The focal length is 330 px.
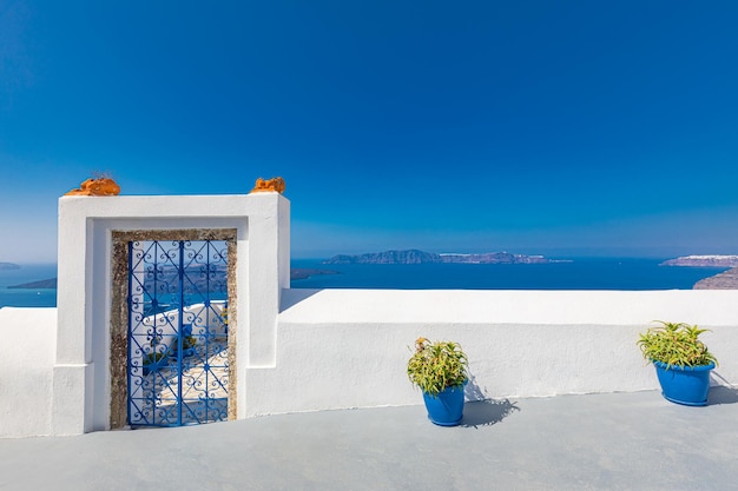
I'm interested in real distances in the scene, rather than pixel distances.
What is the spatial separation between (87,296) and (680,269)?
222 ft

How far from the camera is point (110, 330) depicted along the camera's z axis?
12.8ft

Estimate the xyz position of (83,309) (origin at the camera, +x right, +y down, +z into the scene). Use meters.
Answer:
(-3.24, 0.72, 3.76)

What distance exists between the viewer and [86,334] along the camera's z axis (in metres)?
3.76

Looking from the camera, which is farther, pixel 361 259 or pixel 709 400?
pixel 361 259

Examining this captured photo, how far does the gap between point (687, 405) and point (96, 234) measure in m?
6.79

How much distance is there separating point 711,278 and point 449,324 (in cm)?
758

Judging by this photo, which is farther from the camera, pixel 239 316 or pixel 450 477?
pixel 239 316

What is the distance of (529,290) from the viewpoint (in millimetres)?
4258

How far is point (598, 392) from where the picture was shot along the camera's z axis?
3.78 metres

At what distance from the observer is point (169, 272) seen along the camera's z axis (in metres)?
4.06

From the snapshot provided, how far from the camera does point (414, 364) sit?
328 centimetres

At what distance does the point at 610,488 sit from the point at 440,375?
1390 mm

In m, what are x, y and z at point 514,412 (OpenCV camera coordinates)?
(1.52, 1.75, 3.46)

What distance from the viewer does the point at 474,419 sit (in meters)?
3.37

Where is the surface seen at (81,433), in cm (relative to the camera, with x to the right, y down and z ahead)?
(-322, 212, 372)

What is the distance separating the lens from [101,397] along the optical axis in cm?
385

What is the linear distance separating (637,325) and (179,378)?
17.8ft

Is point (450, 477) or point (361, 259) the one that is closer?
point (450, 477)

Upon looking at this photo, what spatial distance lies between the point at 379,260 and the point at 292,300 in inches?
2722

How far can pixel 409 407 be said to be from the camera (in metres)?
3.70

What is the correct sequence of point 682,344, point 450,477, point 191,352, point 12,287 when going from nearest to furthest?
point 450,477, point 682,344, point 191,352, point 12,287

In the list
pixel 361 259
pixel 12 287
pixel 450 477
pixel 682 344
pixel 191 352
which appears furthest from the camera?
pixel 361 259
